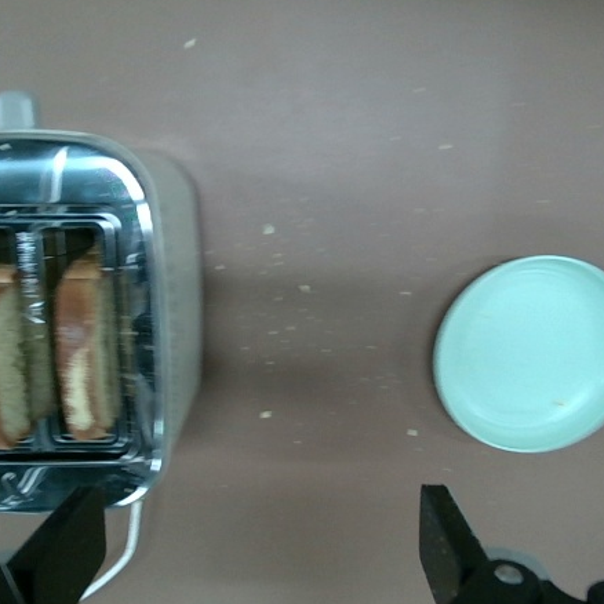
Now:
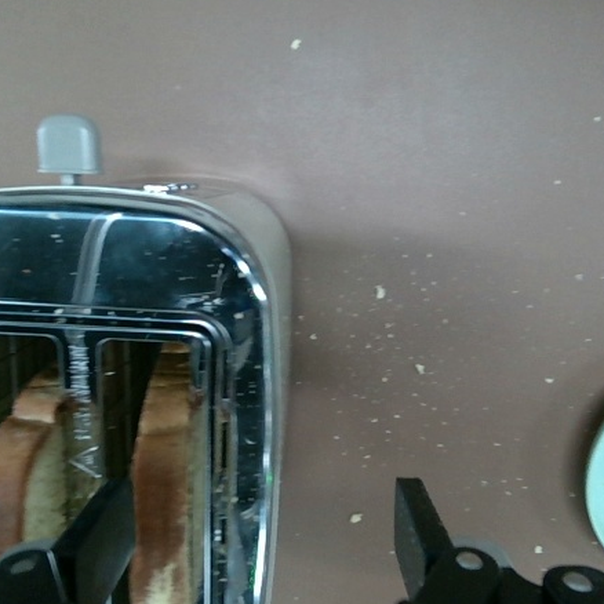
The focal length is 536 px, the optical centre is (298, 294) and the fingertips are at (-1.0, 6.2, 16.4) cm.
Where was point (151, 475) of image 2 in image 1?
[70, 296]
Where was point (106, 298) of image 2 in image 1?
[41, 198]
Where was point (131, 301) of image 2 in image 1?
[57, 200]
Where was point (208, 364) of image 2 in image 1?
[112, 243]
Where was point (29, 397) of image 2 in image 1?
out of view
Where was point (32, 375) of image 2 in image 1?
out of view
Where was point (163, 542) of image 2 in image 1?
[77, 333]
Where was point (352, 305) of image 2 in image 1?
[248, 240]
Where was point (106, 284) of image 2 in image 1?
[40, 189]
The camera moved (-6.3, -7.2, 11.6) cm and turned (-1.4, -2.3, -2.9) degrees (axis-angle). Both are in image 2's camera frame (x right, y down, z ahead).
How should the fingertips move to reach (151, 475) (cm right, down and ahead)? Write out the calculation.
Match in image 1: (70, 296)
Lens distortion: small
Corrected for the turn = (70, 296) rotated by (1.4, 2.3, 2.9) degrees = (95, 272)
Parallax in y = 272 - 475 = -203 px
Pixels from centre = 272 - 294 = -22 px
Depth = (focal length · move down - pixels from centre · move ahead) / parallax = (536 · (-7.2) - (-22) · 11.6) / (-203) = (-3859.2 - (-255.2)) / (-203) = -3604 / (-203) = 17.8 cm
Right of the camera = (x - centre x) · depth / focal length = (151 - 298) · 17.8 / 536 = -4.9 cm
Down from the camera = (y - centre y) · depth / focal length = (475 - 294) · 17.8 / 536 = 6.0 cm
Offset = (right, down, depth) - fingertips = (-4.9, 6.0, 17.8) - (-1.0, 6.2, 16.4) = (-3.9, -0.2, 1.4) cm
Is that point where the fingertips would close? maybe
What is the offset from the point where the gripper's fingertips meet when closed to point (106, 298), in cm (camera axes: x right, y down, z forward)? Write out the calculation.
Match in image 1: (41, 198)
Lens distortion: small
Corrected for the turn = (41, 198) rotated by (1.4, 2.3, 2.9) degrees = (71, 174)
Parallax in y = 174 - 298 = -124 px
Pixels from centre = 174 - 294 = -120 px
Depth = (focal length · move down - pixels from centre · move ahead) / parallax = (536 · (-7.2) - (-120) · 11.6) / (-124) = (-3859.2 - (-1392)) / (-124) = -2467.2 / (-124) = 19.9 cm
Right of the camera = (x - centre x) · depth / focal length = (106 - 298) · 19.9 / 536 = -7.1 cm
Down from the camera = (y - centre y) · depth / focal length = (298 - 294) · 19.9 / 536 = 0.1 cm
Offset = (right, down, depth) - fingertips = (-7.1, 0.1, 19.9) - (-1.0, 6.2, 16.4) = (-6.1, -6.1, 3.5) cm
Is that point where the fingertips would close? no
